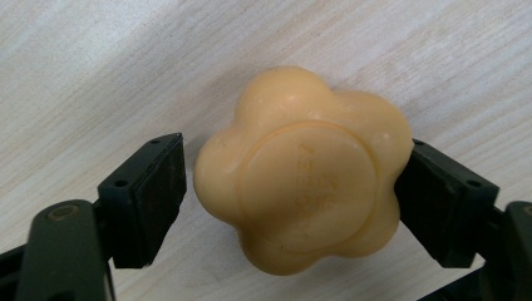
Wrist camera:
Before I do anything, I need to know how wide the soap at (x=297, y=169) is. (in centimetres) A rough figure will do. 6 centimetres
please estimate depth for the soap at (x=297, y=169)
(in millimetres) 68 millimetres
